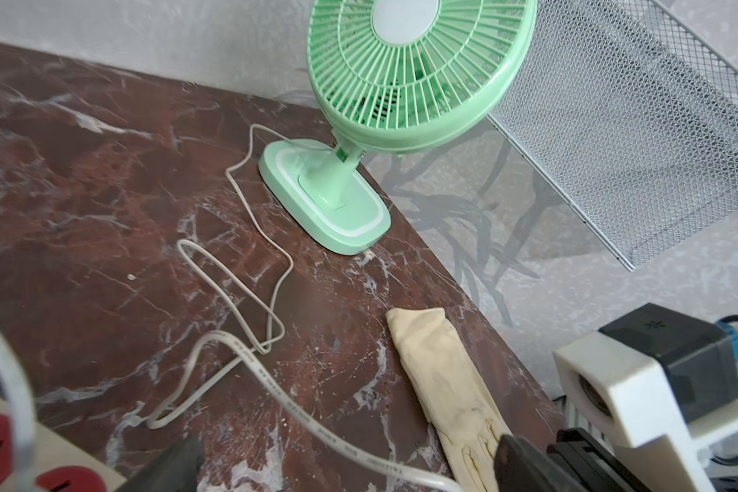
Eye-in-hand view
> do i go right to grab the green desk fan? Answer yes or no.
Yes.
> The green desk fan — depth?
About 293 millimeters.
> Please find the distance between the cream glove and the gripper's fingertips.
About 320 millimeters.
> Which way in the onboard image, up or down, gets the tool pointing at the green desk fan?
Up.
